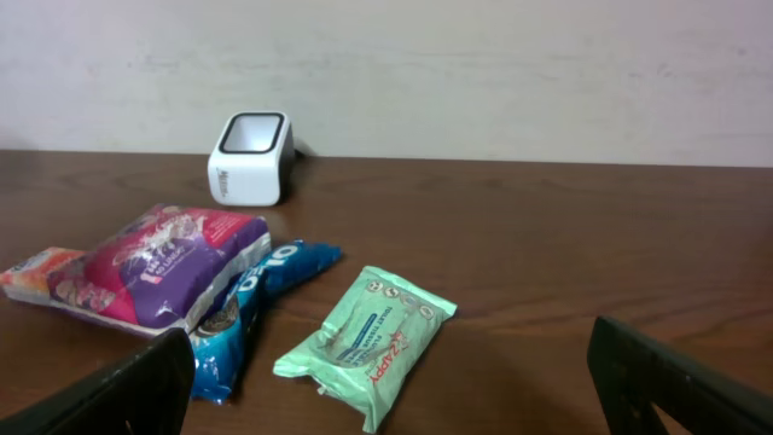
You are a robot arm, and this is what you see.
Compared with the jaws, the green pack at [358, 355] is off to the left.
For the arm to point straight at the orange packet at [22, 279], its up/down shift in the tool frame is 11.7 centimetres down.
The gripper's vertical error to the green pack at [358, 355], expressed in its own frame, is 11.9 centimetres down.
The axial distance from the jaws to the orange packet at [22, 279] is 20.6 centimetres.
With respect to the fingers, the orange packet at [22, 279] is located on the left.
